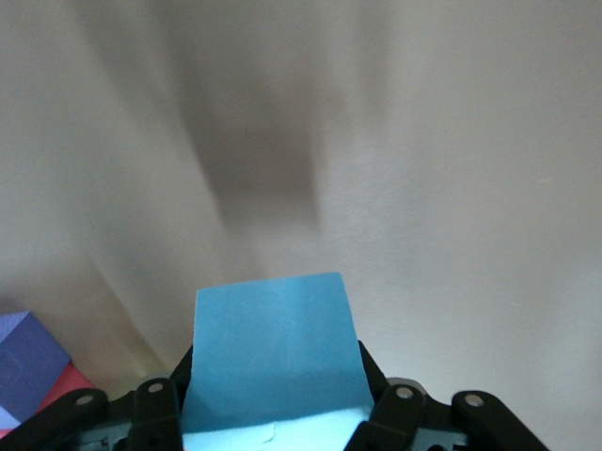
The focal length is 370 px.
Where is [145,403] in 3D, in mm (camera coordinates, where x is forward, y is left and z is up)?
(102, 45, -49)

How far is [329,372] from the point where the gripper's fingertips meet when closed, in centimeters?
5.0

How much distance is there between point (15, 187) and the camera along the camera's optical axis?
8.79 inches

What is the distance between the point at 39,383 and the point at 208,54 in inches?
11.15

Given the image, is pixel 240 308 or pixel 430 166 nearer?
pixel 240 308

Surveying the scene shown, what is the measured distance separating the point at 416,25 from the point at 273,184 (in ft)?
0.361

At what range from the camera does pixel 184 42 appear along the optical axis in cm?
17.7

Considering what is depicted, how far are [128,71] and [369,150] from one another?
133mm

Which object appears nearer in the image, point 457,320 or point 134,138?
point 134,138

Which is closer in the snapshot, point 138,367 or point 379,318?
point 379,318

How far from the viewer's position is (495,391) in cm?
32.3

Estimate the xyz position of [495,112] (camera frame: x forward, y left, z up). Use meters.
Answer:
(0.191, -0.101, 0.062)

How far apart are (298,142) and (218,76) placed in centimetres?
5.3

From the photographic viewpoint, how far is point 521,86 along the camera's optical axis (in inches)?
7.24

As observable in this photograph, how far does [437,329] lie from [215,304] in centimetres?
20.2

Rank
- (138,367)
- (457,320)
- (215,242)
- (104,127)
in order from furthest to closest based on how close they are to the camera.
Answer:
(138,367) → (457,320) → (215,242) → (104,127)

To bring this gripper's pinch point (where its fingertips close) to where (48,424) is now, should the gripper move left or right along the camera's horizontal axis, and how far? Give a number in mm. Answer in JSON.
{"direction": "left", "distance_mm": 56}

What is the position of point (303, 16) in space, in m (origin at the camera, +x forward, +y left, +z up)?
(0.170, 0.000, 0.100)

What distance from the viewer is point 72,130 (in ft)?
0.664

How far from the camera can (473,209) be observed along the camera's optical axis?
22.3 cm

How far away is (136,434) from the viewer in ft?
0.280

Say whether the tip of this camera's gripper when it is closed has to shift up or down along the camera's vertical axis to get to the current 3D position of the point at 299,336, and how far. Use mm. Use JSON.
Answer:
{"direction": "up", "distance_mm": 24}

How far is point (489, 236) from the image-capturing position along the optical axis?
0.764ft

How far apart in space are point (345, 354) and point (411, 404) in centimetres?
2.7

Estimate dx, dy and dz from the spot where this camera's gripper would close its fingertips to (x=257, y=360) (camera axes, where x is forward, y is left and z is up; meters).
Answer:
(-0.041, 0.005, 0.018)

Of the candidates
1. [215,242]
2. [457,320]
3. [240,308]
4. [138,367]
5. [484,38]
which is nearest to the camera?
[240,308]

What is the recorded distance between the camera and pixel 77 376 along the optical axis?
32.4 centimetres
